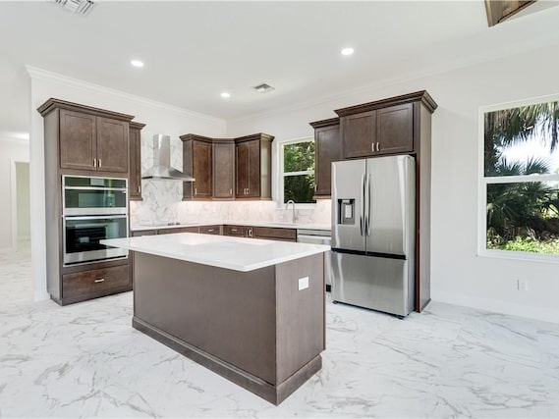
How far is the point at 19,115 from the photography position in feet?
19.7

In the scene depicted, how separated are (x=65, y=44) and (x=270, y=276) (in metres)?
3.32

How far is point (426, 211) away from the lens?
3780 millimetres

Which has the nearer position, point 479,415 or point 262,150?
point 479,415

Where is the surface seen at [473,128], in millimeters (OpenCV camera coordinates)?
(2268, -954, 3629)

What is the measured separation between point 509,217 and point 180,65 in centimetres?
428

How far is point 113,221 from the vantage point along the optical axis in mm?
4143

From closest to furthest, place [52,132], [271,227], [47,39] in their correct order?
[47,39]
[52,132]
[271,227]

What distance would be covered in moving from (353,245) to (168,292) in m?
2.11

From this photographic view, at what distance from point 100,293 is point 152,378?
7.63ft

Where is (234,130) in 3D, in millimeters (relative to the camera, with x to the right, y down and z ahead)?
(-910, -1588, 6320)

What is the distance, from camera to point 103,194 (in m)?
4.09

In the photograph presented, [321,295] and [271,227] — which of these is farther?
[271,227]

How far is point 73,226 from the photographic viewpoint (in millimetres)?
3816

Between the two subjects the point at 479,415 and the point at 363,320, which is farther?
the point at 363,320

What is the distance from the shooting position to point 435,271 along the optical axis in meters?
3.92

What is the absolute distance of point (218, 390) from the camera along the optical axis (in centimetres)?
211

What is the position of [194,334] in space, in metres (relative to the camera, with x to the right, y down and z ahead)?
(-0.69, 1.01, 2.54)

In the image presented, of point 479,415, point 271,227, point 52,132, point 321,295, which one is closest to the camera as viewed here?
point 479,415

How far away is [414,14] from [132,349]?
3858 millimetres

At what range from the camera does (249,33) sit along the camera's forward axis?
10.2 feet

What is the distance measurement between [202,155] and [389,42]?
11.7 ft

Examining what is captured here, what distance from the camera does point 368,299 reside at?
362 cm
